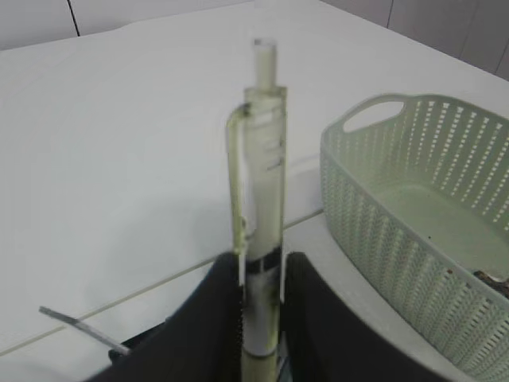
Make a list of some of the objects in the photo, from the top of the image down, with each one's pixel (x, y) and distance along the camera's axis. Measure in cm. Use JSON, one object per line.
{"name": "light green plastic basket", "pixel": [417, 199], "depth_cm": 38.0}
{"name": "metal rod", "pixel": [73, 322], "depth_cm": 28.0}

